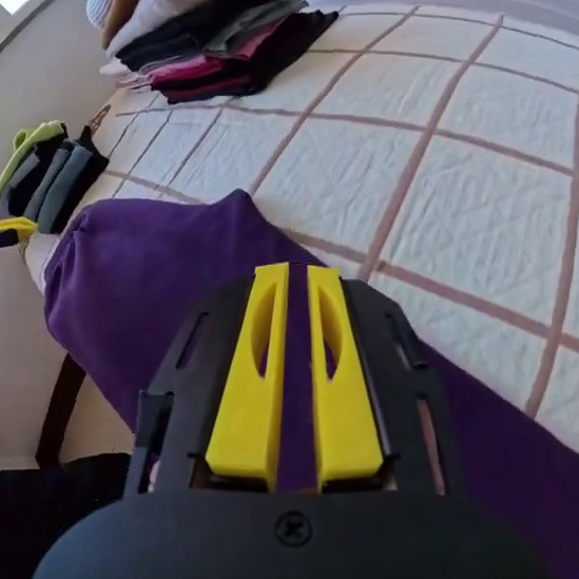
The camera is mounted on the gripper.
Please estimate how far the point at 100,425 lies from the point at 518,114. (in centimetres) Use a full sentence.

Measured in 3D, the distance from the point at 100,425 to the point at 518,114 is 178.2 centimetres.

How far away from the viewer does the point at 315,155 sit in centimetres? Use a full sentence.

Looking through the camera, the point at 315,155 is about 36.3 centimetres away.

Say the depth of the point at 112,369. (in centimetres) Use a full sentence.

The camera's distance to the point at 112,369 comes out to 32.5 centimetres.

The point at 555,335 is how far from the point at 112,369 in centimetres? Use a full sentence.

Taking depth into account, the point at 112,369 and the point at 555,335 are 47.6 centimetres apart.

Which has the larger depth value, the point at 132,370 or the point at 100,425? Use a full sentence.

Seen from the camera, of the point at 132,370 and the point at 100,425 the further one is the point at 100,425.

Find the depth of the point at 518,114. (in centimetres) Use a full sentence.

Seen from the camera, the point at 518,114 lies at a depth of 27.3 centimetres.

